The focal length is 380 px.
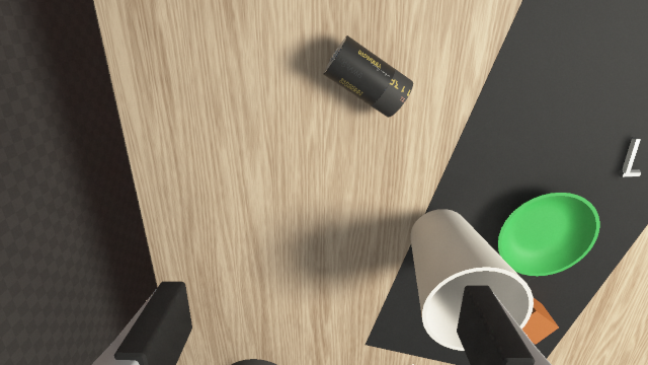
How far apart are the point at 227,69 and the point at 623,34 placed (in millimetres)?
308

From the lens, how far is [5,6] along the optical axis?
35.9 cm

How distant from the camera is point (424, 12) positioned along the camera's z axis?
28.4 centimetres

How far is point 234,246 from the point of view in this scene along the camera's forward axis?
37.5 centimetres

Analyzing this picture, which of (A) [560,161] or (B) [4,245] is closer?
(A) [560,161]

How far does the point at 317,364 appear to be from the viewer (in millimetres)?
443

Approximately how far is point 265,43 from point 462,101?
0.545ft

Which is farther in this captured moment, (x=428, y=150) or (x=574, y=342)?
(x=574, y=342)

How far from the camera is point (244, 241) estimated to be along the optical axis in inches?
14.65

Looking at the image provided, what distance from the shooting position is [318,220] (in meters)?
0.36

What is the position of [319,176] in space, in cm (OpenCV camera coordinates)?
(-0.4, -0.5, 34.2)

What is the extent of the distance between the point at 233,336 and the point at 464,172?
0.30 m

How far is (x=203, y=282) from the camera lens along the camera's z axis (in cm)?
39.4

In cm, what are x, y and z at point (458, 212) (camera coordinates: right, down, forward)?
(12.6, 2.8, 35.5)

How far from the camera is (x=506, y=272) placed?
257 millimetres

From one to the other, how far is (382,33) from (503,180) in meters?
0.17

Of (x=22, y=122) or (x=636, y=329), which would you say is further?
(x=636, y=329)
